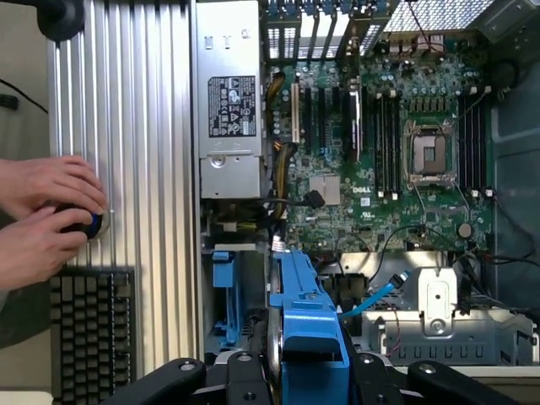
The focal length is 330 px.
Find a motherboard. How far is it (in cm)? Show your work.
Location: (389, 126)
Edge pixels: (379, 52), (384, 241)
Size in pixels = sqrt((384 - 379)^2 + (241 - 52)^2) = 189 px
Actual size: about 28.1 cm
Distance from the camera = focal length * actual size / size in pixels = 330 * 28.1 / 189 = 49.1 cm
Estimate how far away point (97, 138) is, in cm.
53.3
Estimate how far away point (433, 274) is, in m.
0.413
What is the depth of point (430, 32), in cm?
44.9
